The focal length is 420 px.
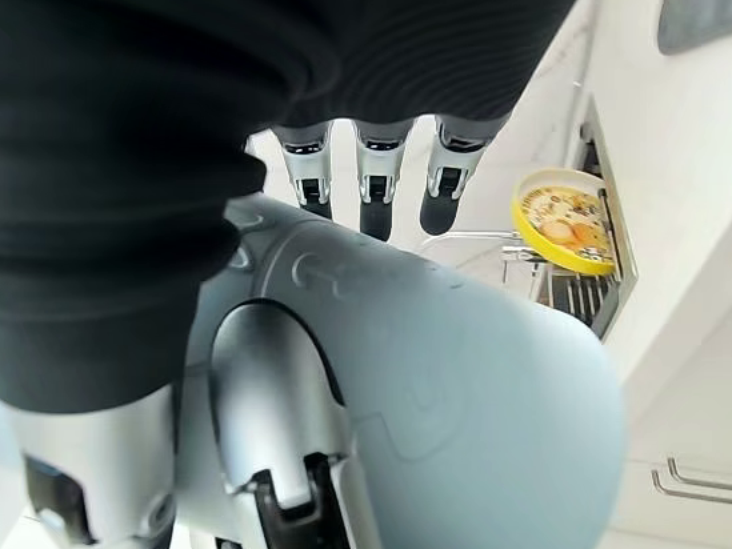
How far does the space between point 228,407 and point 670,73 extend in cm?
52.6

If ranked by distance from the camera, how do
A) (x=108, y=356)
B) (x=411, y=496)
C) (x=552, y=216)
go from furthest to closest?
(x=552, y=216)
(x=411, y=496)
(x=108, y=356)

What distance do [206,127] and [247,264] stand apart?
0.057 m

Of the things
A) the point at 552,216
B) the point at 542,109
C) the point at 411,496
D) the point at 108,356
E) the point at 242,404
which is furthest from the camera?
the point at 542,109

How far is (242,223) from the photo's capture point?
0.109 metres

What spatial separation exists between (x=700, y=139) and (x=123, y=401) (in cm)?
44.2

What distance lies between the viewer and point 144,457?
7.0cm

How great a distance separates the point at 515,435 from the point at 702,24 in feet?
1.419

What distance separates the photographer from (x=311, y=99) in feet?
0.267

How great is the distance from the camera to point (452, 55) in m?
0.080

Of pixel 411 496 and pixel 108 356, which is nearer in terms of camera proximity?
pixel 108 356

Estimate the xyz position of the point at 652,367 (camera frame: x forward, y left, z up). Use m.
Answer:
(0.464, -0.305, -0.100)

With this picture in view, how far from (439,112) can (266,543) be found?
99 millimetres

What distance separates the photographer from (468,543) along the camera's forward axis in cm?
10.3

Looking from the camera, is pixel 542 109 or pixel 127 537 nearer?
pixel 127 537

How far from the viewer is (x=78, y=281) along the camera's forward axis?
5.1 cm

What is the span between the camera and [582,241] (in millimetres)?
584

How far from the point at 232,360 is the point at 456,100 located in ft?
0.246

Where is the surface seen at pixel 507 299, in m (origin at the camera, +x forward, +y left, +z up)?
(0.122, -0.040, -0.007)

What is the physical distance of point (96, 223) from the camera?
49mm

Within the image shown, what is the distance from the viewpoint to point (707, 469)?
0.670 m

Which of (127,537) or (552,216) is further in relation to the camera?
(552,216)

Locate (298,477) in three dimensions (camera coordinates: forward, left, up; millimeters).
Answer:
(81, 14, -41)
